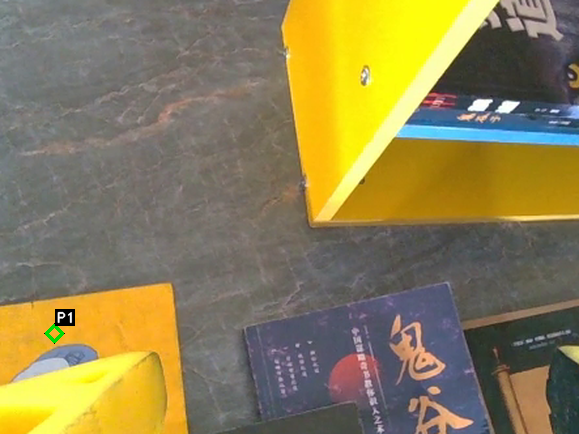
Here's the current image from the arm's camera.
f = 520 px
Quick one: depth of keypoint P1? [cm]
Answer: The distance from the camera to keypoint P1 comes out to 29.2 cm.
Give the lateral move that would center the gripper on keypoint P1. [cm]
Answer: With respect to the gripper tips, the lateral displacement of keypoint P1 is 17.1 cm left.
